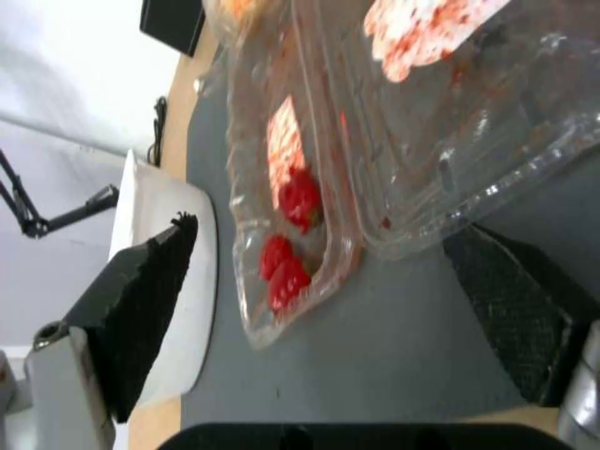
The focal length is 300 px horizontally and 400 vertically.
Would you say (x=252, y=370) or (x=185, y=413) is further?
(x=185, y=413)

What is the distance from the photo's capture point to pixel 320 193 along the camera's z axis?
199 millimetres

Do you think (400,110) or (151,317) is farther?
(400,110)

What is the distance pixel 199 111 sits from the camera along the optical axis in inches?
19.10

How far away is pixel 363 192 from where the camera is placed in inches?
6.61

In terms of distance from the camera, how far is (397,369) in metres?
0.144

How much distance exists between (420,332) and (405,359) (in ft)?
0.042

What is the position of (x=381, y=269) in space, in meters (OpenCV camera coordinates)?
(0.041, 0.016, 0.157)

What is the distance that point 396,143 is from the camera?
15.5 cm

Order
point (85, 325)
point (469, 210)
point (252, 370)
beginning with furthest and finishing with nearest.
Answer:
point (252, 370)
point (469, 210)
point (85, 325)

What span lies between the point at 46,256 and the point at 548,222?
131.2cm

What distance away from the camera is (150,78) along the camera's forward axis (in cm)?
74.5

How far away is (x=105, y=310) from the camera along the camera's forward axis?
0.252 feet

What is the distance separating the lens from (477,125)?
12.4cm

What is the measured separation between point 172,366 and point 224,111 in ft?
0.755

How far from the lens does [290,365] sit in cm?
21.4

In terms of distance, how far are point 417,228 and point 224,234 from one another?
0.788 ft

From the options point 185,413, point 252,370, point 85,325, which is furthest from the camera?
point 185,413

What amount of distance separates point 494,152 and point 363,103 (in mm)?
78

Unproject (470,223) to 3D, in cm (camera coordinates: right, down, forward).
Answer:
(6.5, -0.1, 11.7)

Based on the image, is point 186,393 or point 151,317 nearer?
point 151,317

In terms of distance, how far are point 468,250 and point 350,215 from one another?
0.070 meters

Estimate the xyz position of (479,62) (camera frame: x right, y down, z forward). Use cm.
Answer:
(7.3, -5.1, 12.5)
